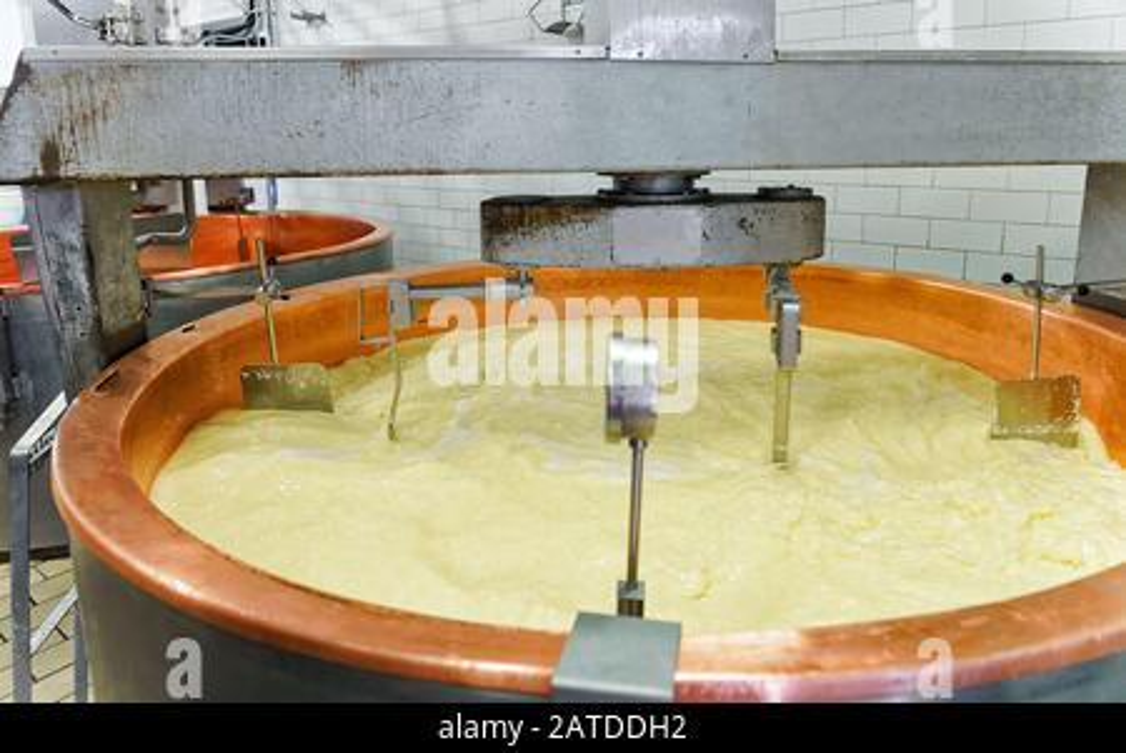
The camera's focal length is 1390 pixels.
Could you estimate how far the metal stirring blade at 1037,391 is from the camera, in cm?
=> Roughly 300.6 cm.
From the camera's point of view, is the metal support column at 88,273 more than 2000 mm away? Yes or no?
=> Yes
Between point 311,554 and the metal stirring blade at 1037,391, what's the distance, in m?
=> It comes to 1.584 m.
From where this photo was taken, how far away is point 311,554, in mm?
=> I'd estimate 2507 mm.
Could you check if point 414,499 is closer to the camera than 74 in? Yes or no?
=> No
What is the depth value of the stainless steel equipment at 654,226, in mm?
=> 2597 mm or so.
